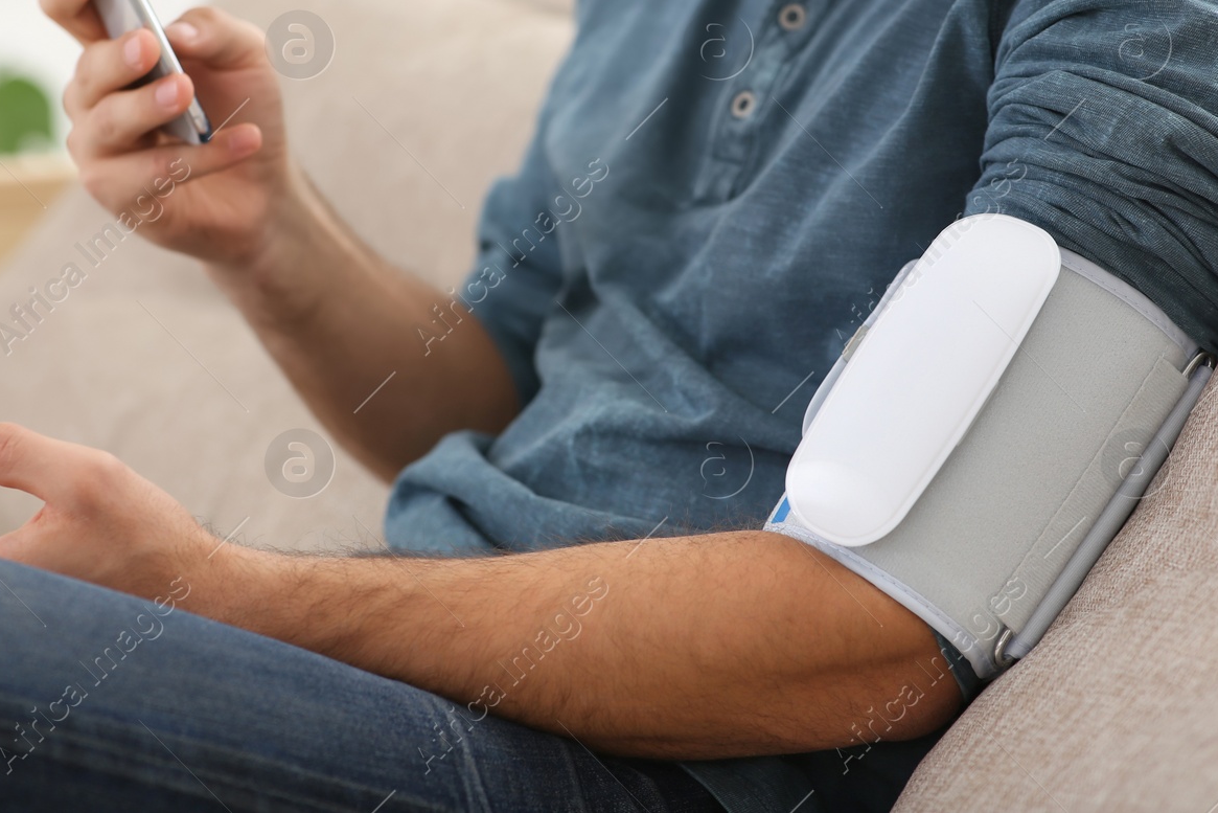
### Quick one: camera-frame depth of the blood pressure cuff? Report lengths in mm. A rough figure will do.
642 millimeters

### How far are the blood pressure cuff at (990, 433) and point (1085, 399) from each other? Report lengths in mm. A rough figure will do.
35 millimeters

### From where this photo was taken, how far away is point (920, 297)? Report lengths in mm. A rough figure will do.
656 millimeters

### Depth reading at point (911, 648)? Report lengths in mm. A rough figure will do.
647 millimeters

